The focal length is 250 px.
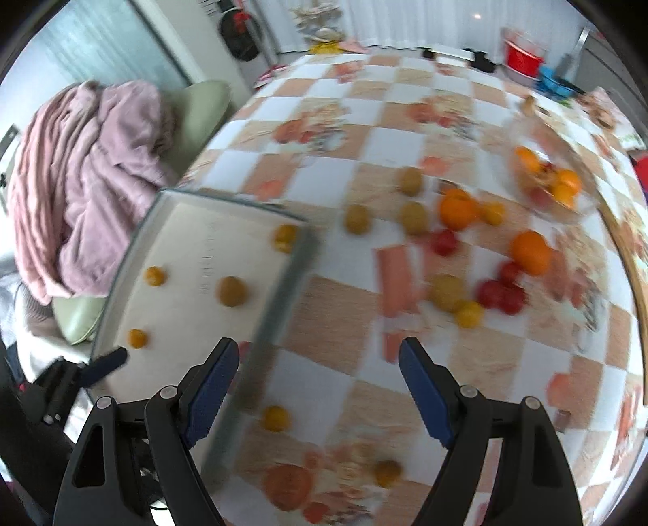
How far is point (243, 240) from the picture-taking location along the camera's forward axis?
0.760ft

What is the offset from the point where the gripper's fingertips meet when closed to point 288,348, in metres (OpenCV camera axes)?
(-0.024, 0.021, 0.064)

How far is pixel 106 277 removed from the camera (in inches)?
18.02

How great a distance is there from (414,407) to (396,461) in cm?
4.4

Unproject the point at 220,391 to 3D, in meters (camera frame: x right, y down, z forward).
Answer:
(-0.039, 0.046, 0.086)

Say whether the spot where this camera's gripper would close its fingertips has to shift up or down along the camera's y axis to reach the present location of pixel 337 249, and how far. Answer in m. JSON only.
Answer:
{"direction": "up", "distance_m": 0.060}

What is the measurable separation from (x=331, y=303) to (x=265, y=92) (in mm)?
381

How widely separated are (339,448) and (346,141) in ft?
1.00

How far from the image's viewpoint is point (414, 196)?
0.695 ft

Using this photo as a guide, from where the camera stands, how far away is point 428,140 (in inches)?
9.13

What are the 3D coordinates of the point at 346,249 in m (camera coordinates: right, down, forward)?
(0.024, -0.022, 0.210)

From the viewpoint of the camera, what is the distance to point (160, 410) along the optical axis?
60 millimetres

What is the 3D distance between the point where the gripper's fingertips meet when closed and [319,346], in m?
0.06

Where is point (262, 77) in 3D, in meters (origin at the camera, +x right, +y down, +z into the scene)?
(-0.334, -1.203, 1.129)

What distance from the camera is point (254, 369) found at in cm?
19.2

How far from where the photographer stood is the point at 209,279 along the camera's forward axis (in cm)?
22.6

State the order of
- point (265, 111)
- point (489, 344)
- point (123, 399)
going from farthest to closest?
point (265, 111)
point (123, 399)
point (489, 344)

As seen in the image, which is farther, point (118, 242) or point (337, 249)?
point (118, 242)

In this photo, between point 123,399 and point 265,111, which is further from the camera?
point 265,111

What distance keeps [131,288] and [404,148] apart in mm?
365

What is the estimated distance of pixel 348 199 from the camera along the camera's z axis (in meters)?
0.23

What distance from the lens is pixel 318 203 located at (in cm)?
23.5

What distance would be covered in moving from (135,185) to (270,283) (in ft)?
1.58

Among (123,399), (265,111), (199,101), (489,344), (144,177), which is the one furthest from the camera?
(199,101)

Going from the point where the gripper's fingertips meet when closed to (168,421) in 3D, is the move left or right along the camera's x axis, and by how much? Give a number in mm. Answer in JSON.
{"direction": "left", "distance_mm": 47}

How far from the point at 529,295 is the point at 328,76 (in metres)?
0.43
